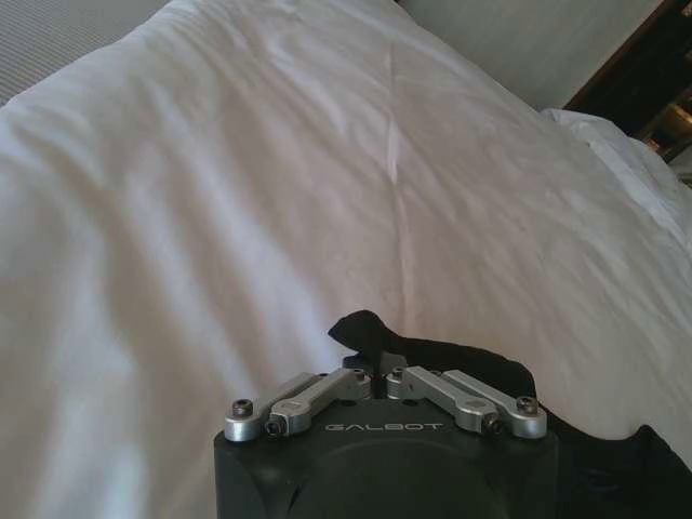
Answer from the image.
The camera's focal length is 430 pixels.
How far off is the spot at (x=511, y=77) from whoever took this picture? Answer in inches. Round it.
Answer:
123 in.
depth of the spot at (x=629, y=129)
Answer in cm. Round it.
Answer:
295 cm.
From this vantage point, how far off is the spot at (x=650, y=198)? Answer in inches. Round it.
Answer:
44 in.
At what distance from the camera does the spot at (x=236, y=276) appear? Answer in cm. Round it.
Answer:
26 cm.
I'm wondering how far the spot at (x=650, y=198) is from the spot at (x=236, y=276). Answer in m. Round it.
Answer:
1.22 m.
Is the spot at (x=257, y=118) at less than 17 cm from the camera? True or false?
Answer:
False.
